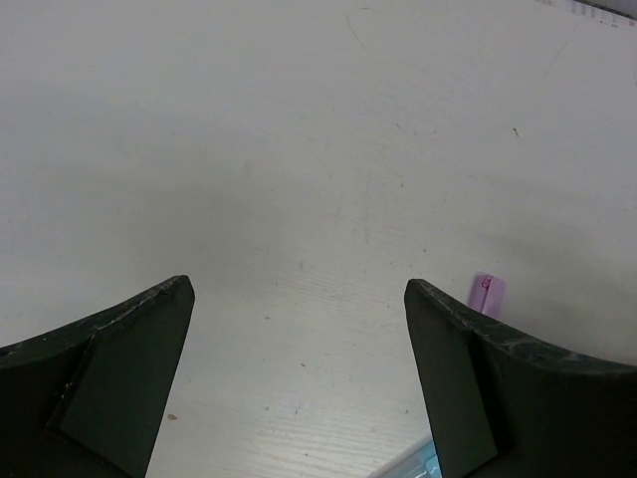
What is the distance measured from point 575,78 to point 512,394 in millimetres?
479

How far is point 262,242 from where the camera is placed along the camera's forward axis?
0.329m

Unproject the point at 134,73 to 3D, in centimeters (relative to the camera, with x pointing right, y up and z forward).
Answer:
(-15.5, 14.9, 34.1)

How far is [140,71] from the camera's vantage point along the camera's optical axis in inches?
13.46

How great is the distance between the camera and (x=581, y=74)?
424mm

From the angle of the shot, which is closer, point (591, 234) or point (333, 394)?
point (333, 394)

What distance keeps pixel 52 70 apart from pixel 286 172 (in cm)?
21.7

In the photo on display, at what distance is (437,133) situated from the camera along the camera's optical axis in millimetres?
378

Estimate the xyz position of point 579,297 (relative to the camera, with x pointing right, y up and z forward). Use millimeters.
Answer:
(256, -52, 368)

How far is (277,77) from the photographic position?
36.2 cm

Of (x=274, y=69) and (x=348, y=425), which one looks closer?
(x=348, y=425)

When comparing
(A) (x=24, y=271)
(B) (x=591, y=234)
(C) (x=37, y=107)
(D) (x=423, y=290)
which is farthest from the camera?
(B) (x=591, y=234)

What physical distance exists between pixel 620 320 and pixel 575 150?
0.570 feet

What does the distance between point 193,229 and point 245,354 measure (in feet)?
0.359

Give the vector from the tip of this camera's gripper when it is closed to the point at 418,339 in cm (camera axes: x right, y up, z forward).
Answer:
(4.2, -1.6, -1.7)

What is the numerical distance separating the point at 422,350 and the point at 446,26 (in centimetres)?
39.8

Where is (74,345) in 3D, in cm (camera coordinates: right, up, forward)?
(-5.0, -2.2, 8.2)

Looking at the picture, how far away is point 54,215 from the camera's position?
307mm

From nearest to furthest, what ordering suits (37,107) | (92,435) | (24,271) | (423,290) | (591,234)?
(92,435)
(423,290)
(24,271)
(37,107)
(591,234)

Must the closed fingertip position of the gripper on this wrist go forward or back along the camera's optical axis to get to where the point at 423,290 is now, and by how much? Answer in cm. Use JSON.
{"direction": "back", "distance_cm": 2.1}

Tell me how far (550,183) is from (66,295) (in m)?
0.449

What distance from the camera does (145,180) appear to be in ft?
1.062

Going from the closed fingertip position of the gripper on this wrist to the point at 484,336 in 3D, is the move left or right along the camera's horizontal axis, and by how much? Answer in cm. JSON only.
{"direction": "right", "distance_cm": 4.5}

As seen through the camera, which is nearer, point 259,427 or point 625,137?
point 259,427

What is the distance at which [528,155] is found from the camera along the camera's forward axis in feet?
1.281

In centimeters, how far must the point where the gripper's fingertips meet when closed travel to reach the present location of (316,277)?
18.2

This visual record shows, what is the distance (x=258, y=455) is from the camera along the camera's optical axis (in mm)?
296
